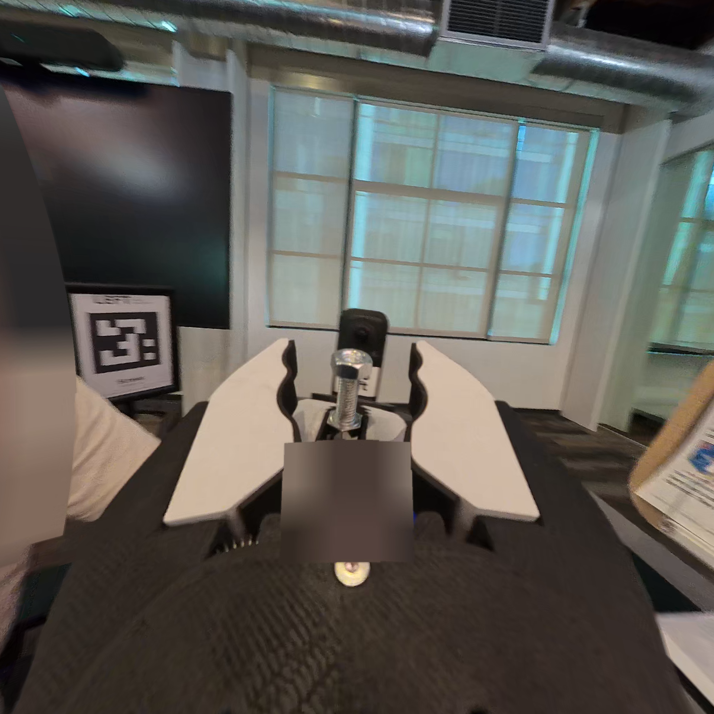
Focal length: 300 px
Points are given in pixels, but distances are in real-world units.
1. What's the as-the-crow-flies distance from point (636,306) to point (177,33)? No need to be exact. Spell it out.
four hundred twenty-eight centimetres
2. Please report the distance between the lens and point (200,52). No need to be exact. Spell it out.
two hundred twelve centimetres
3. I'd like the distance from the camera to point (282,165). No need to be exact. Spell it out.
two hundred sixty-four centimetres
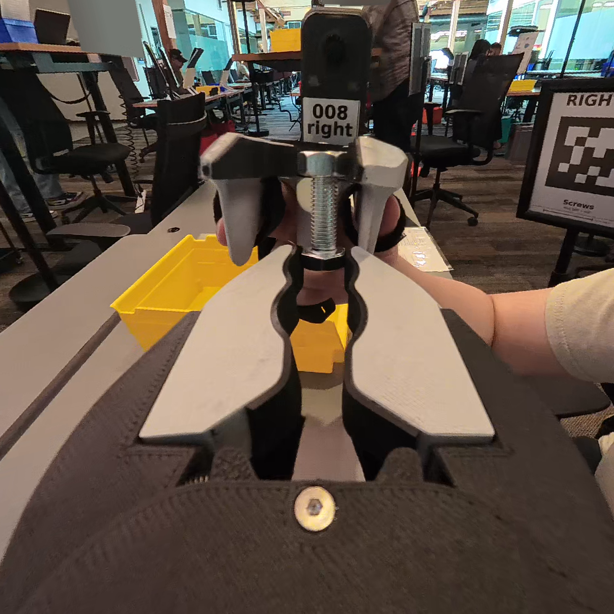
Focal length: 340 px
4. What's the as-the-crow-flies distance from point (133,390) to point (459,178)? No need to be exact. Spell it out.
three hundred eighty centimetres
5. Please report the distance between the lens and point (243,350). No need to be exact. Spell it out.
eight centimetres
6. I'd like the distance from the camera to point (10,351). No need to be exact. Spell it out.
fifty-four centimetres
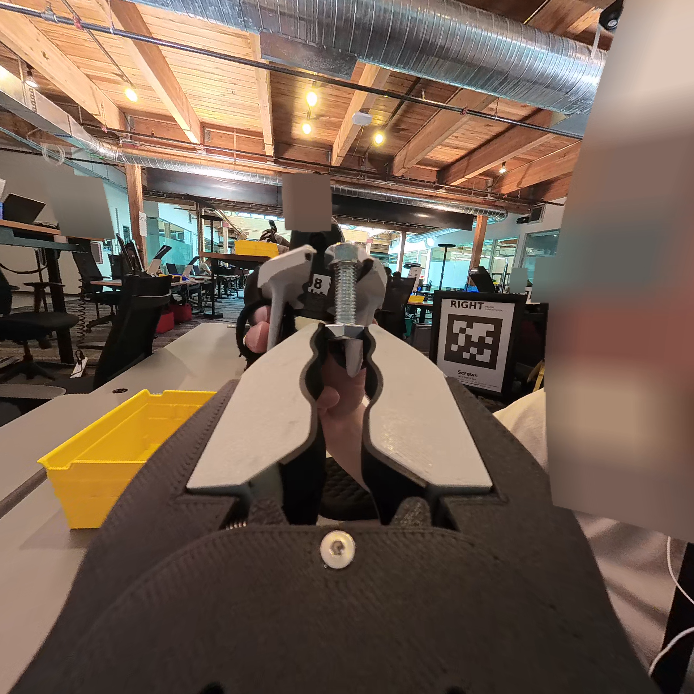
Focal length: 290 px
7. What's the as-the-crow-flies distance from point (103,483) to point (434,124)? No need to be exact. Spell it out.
five hundred forty-nine centimetres
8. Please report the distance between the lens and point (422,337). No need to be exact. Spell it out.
four hundred fifty-one centimetres
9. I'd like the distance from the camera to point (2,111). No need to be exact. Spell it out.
four hundred thirty-four centimetres
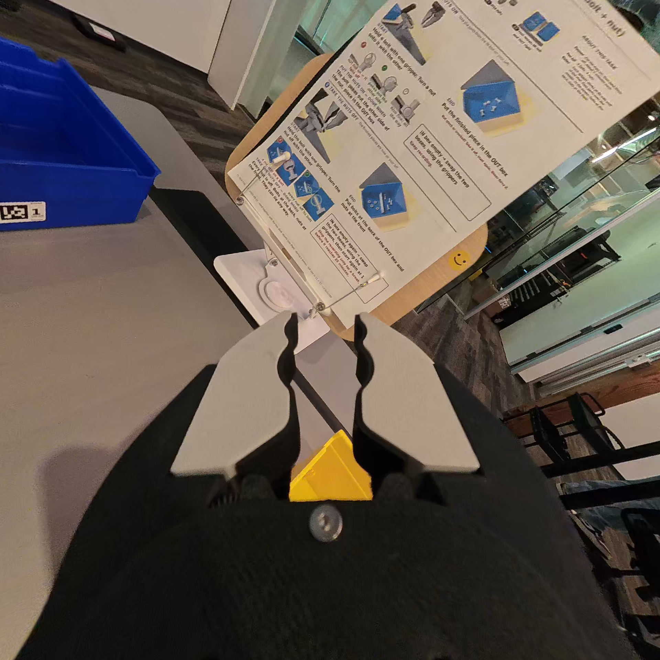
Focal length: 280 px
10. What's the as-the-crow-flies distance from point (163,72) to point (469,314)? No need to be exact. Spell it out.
four hundred five centimetres
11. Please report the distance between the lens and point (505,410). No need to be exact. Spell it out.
two hundred eighty-two centimetres
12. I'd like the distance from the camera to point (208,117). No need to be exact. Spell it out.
two hundred thirty-eight centimetres
